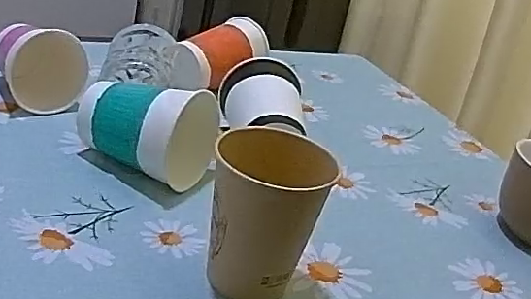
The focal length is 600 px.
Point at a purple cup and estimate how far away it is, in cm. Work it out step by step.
Location: (41, 67)
Endpoints: (35, 115), (45, 28)
Size in pixels = √((45 - 35)² + (115 - 28)²) = 88 px
Real size ≈ 7.6 cm
Distance from the camera = focal length · real size / size in pixels = 600 · 7.6 / 88 = 51.8 cm
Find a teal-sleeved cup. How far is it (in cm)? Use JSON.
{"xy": [150, 135], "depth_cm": 41.5}
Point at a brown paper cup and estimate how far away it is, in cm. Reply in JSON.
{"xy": [267, 215], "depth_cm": 30.9}
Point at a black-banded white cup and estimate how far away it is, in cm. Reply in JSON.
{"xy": [262, 96], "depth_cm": 48.4}
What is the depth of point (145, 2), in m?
1.863
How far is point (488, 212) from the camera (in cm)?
49.4
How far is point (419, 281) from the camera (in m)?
0.389
